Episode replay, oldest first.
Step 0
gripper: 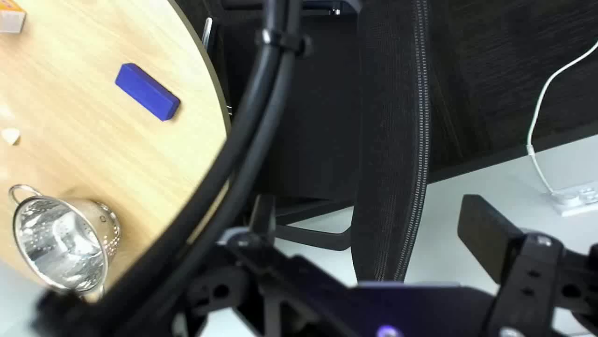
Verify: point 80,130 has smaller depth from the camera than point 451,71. yes
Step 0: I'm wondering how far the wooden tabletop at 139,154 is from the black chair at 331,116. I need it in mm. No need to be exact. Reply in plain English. The black chair at 331,116 and the wooden tabletop at 139,154 are 463 mm apart.
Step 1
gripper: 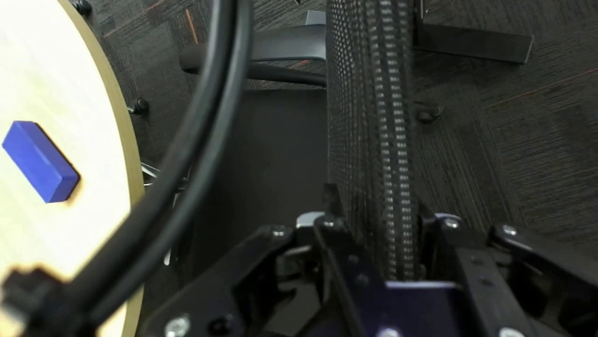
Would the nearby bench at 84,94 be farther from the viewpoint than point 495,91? no
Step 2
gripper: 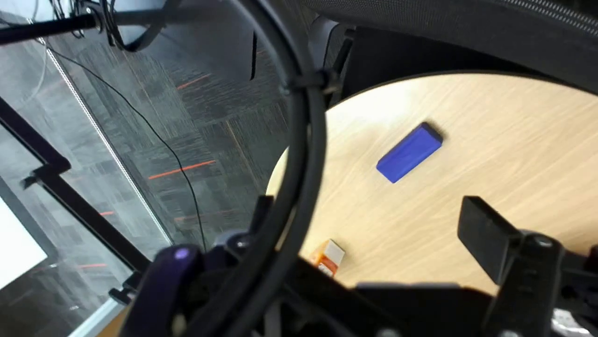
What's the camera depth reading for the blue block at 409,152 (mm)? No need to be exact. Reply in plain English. Along the camera's viewing axis, the blue block at 409,152 is 631 mm out.
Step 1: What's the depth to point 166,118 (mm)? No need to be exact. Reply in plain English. The photo places point 166,118 at a depth of 1331 mm.
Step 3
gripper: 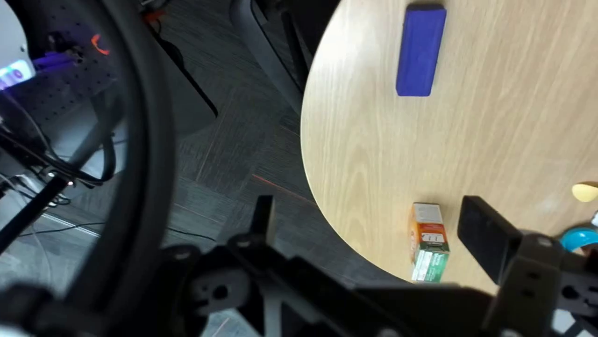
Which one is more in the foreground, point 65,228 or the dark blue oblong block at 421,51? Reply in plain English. Point 65,228 and the dark blue oblong block at 421,51 differ in depth, and the closer of them is the dark blue oblong block at 421,51.
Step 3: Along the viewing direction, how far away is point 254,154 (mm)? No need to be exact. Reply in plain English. The distance from the camera to point 254,154 is 1609 mm.
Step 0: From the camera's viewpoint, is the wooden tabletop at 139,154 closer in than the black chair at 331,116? yes
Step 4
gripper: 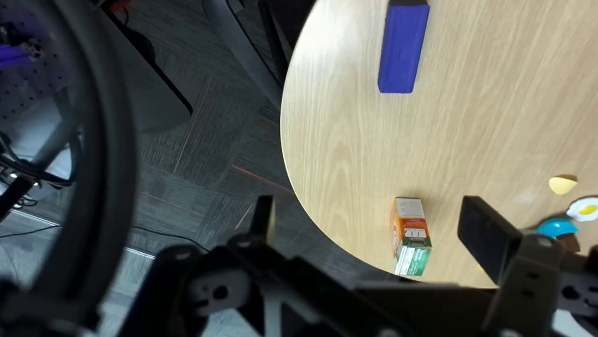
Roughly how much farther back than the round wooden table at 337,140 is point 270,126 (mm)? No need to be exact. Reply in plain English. The depth of point 270,126 exceeds that of the round wooden table at 337,140 by 895 mm.
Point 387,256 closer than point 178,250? no
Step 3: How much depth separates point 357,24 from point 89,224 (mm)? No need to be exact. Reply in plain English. Along the optical axis, point 89,224 is offset behind point 357,24 by 1552 mm.
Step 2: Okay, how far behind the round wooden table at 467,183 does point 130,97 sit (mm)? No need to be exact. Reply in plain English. With the round wooden table at 467,183 set to zero depth, point 130,97 sits at 1263 mm.
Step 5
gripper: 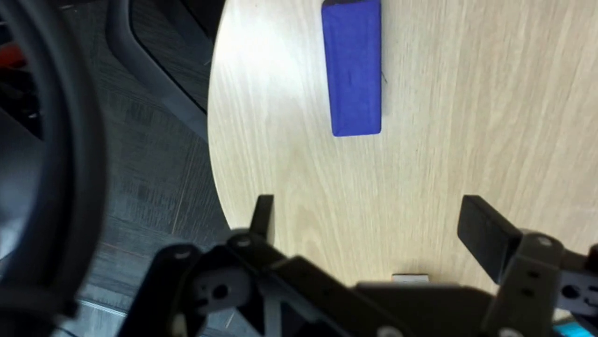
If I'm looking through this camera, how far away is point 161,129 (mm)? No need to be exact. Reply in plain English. Point 161,129 has a depth from the camera of 1266 mm.
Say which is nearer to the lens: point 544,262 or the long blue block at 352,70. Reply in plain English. Between point 544,262 and the long blue block at 352,70, the one that comes first in depth is point 544,262.
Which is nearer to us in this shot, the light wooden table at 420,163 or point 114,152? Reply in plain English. Of the light wooden table at 420,163 and point 114,152, the shallower in depth is the light wooden table at 420,163.
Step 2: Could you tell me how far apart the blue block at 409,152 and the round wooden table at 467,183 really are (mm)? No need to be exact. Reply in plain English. The estimated distance from the round wooden table at 467,183 to the blue block at 409,152 is 126 mm.
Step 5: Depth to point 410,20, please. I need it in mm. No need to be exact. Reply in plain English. The depth of point 410,20 is 315 mm.
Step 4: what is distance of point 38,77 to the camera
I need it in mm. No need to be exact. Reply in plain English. From where the picture was taken, point 38,77 is about 525 mm away.
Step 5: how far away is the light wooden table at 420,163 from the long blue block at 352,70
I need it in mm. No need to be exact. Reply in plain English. A string stretched from the long blue block at 352,70 to the light wooden table at 420,163 would measure 146 mm.
